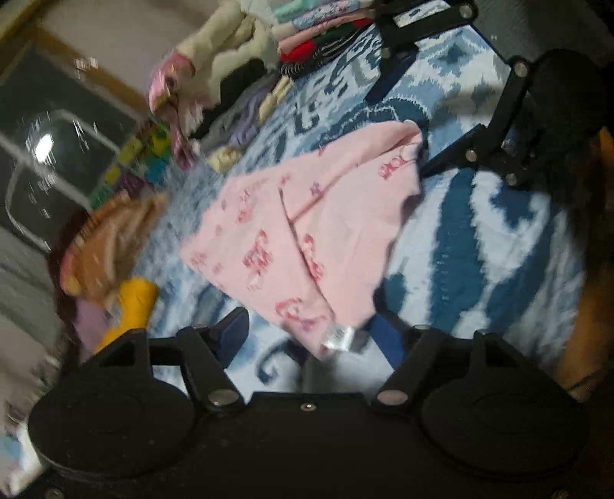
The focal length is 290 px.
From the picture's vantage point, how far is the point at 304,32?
450 millimetres

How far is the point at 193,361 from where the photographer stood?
0.074m

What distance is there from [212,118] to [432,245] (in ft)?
1.680

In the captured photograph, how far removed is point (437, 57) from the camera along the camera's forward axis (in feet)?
0.714

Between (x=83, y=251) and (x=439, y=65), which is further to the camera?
(x=83, y=251)

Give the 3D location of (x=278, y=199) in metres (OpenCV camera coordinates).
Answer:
(-0.028, -0.045, 0.263)

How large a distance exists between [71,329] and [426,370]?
1.625 m

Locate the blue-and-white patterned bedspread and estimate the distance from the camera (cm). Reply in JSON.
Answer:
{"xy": [499, 245], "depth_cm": 12.1}

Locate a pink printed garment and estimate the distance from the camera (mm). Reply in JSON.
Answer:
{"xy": [307, 230], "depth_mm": 210}

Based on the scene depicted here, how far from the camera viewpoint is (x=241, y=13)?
0.804 metres

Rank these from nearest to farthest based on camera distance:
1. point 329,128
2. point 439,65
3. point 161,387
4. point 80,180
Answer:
point 161,387 → point 439,65 → point 329,128 → point 80,180

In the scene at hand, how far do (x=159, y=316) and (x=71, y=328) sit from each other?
118.3 centimetres

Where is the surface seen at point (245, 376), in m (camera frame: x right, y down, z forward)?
(-0.045, 0.091, 0.184)

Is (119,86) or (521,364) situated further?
(119,86)

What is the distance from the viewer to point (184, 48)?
0.714 meters

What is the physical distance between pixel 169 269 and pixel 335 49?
1.773ft

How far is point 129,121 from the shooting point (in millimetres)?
1516

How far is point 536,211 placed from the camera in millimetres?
114

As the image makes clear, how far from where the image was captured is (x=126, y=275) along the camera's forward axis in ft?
3.339
